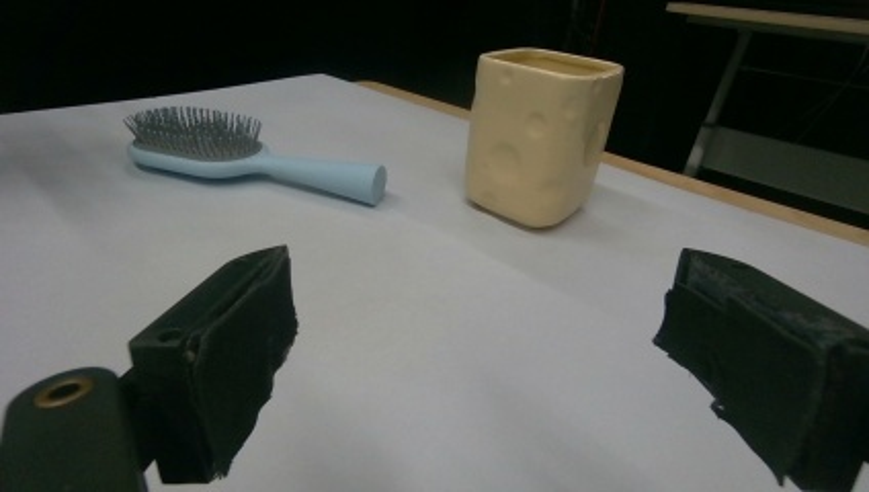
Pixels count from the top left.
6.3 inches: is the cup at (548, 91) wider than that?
No
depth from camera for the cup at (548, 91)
~27.4 centimeters
